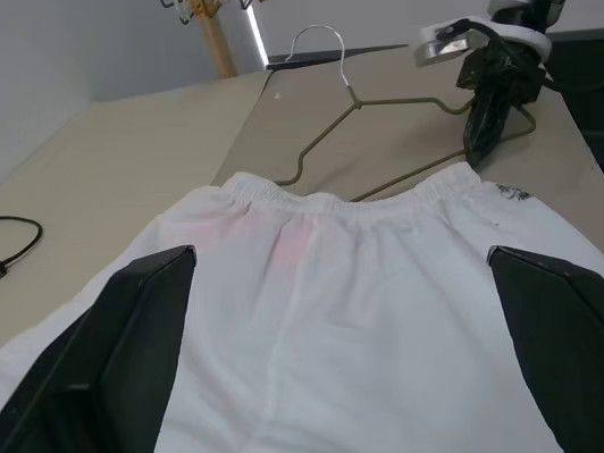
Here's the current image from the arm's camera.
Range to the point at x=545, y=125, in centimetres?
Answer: 44.6
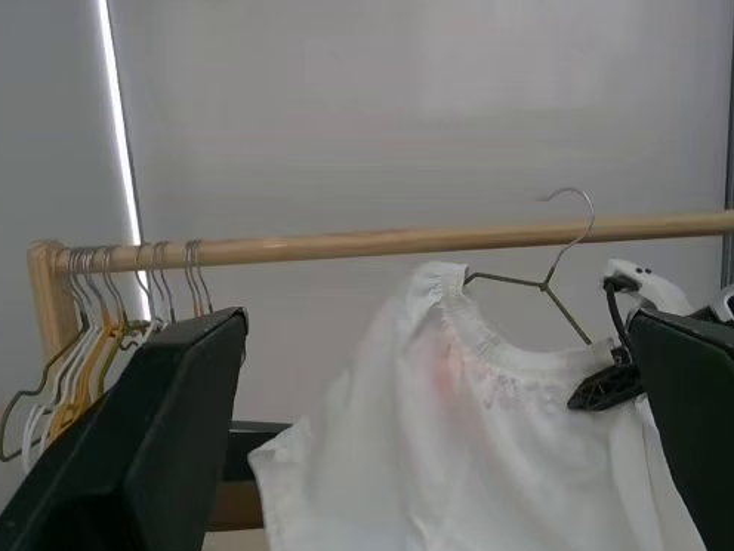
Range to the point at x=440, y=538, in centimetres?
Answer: 48.8
